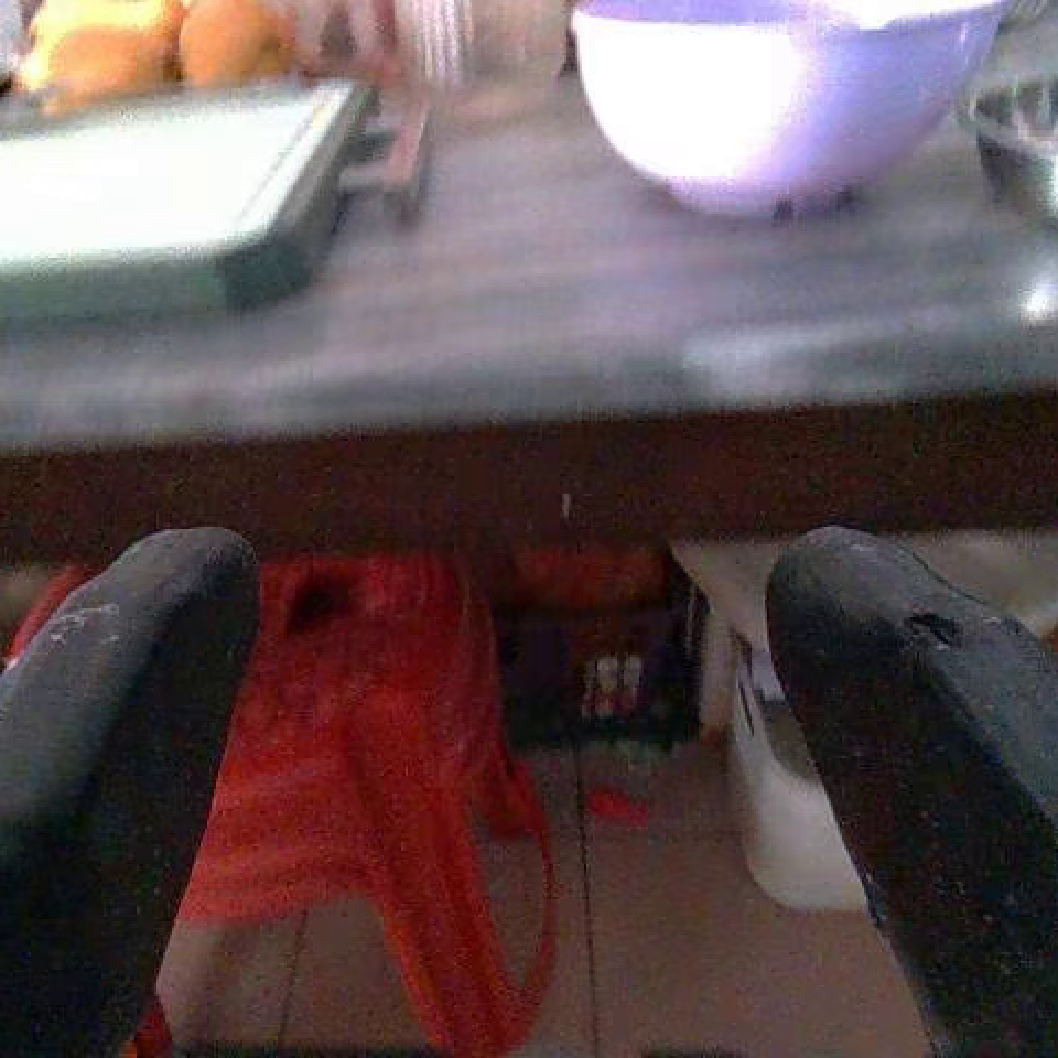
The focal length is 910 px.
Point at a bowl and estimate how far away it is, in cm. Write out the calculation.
Pixel: (750, 104)
Opposite edges: (591, 108), (951, 108)
Span in pixels = 951 - 591 = 360 px
Physical span ~ 11.2 cm
Distance = focal length * physical span / span in pixels = 910 * 11.2 / 360 = 28.3 cm
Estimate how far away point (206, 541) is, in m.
0.092
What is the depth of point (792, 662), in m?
0.098
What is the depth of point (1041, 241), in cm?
27.3
